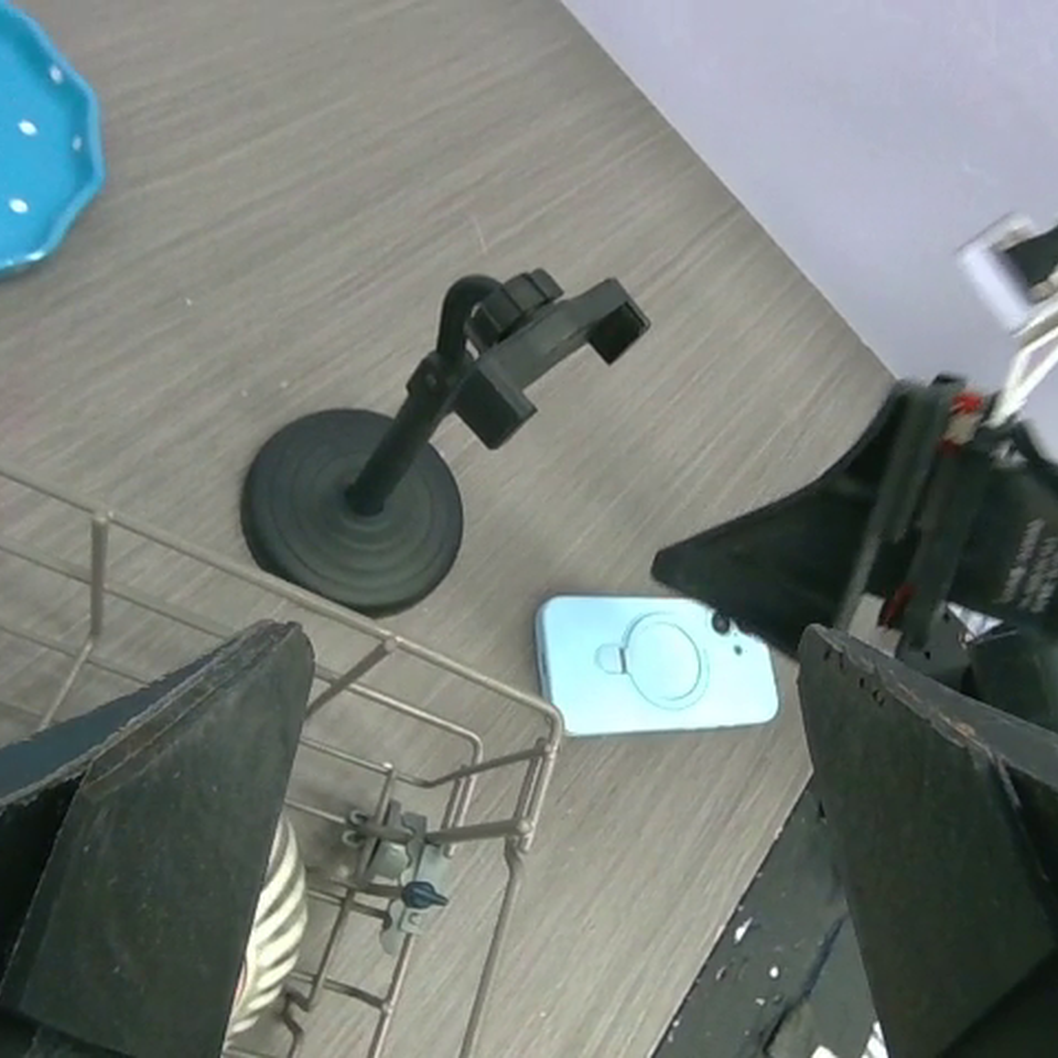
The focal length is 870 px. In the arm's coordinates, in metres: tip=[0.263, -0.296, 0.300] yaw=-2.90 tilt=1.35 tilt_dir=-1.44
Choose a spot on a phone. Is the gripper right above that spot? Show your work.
Phone: at (629, 666)
Where the gripper would land: (278, 828)
Error right in the image ≈ 0.173 m
Error up in the image ≈ 0.092 m
Image right, in the arm's axes = (cos(yaw), sin(yaw)) = (cos(-2.90), sin(-2.90)) = (-0.971, -0.239)
Image up, in the arm's axes = (-sin(yaw), cos(yaw)) = (0.239, -0.971)
Move = error right · image right + error up · image up = 0.173 · (-0.971, -0.239) + 0.092 · (0.239, -0.971) = (-0.146, -0.131) m
New position = tip + move = (0.263, -0.296) + (-0.146, -0.131) = (0.117, -0.427) m
Length of the move = √((-0.146)² + (-0.131)²) = 0.196 m
Lined up (within 0.02 m)? 0.196 ≥ 0.02, so no
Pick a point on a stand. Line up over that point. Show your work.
Stand: at (351, 505)
Where the gripper would land: (278, 828)
Error right in the image ≈ 0.011 m
Error up in the image ≈ 0.150 m
Image right, in the arm's axes = (cos(yaw), sin(yaw)) = (cos(-2.90), sin(-2.90)) = (-0.971, -0.239)
Image up, in the arm's axes = (-sin(yaw), cos(yaw)) = (0.239, -0.971)
Move = error right · image right + error up · image up = 0.011 · (-0.971, -0.239) + 0.150 · (0.239, -0.971) = (0.025, -0.148) m
New position = tip + move = (0.263, -0.296) + (0.025, -0.148) = (0.288, -0.444) m
Length of the move = √(0.025² + (-0.148)²) = 0.150 m
Already lined up (within 0.02 m)? 0.150 ≥ 0.02, so no
